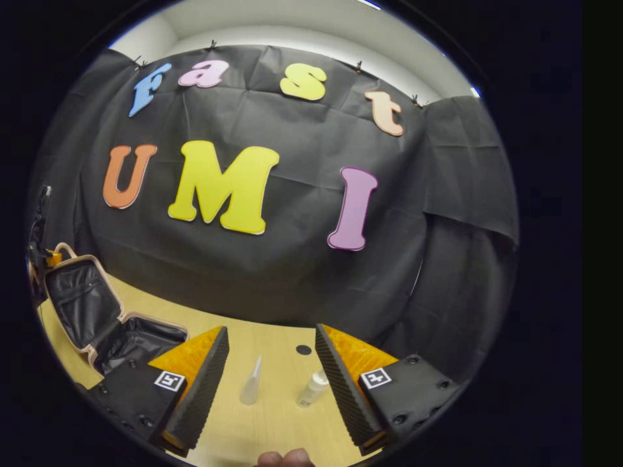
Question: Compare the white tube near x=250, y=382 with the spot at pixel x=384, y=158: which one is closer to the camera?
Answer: The white tube near x=250, y=382

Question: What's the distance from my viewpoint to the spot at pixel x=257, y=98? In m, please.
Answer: About 0.639 m

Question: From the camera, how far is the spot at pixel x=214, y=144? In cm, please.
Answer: About 64.9 cm

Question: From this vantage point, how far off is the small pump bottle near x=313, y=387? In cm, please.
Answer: About 33.9 cm

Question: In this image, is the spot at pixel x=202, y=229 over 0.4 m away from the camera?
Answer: Yes

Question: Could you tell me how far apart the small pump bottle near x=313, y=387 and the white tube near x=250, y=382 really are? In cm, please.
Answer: About 13.8 cm

